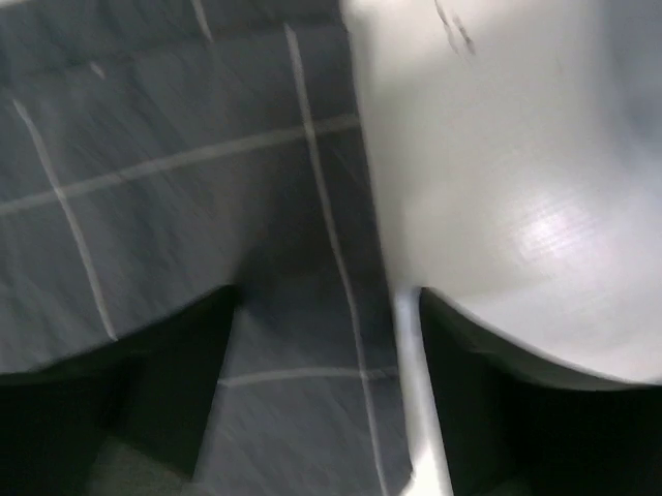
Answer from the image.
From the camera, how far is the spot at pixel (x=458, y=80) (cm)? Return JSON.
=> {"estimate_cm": 11.9}
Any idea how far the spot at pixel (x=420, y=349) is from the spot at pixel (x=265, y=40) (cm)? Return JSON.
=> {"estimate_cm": 12.0}
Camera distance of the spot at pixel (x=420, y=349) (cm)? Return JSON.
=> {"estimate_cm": 15.6}
